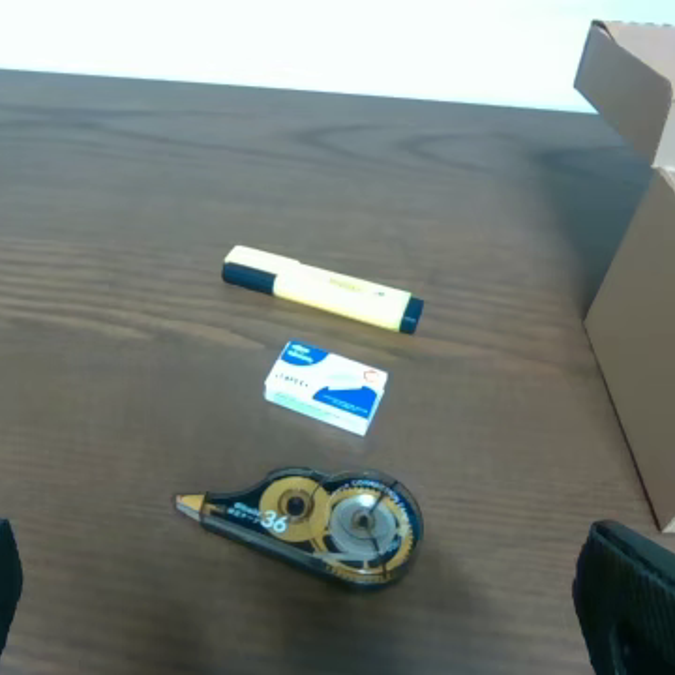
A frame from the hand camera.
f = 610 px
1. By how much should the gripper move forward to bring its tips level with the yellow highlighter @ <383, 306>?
I'd say 0.239 m.
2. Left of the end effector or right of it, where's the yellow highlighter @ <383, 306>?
Easy: right.
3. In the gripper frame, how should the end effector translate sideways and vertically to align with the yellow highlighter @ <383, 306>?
It's 0.050 m right and 0.060 m down.
